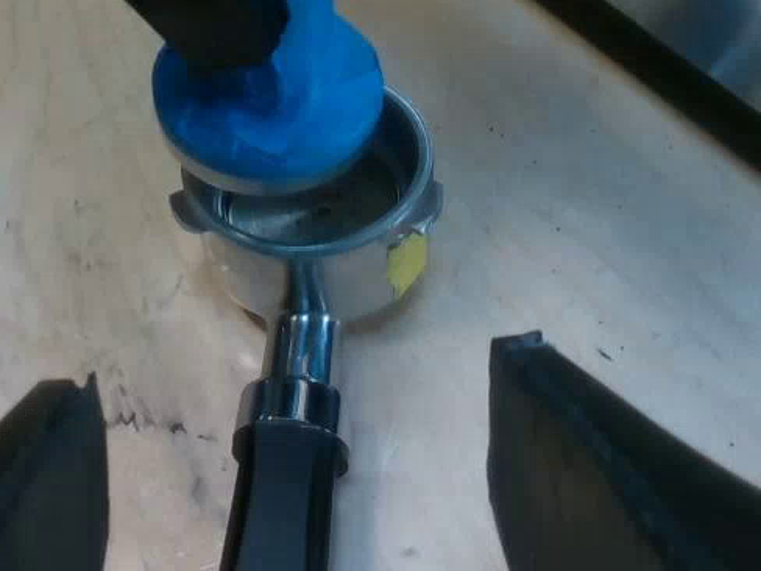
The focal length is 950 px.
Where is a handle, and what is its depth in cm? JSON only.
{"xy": [290, 461], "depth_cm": 19.8}
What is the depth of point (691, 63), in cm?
25.0
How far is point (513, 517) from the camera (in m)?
0.115
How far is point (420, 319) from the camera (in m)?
0.242
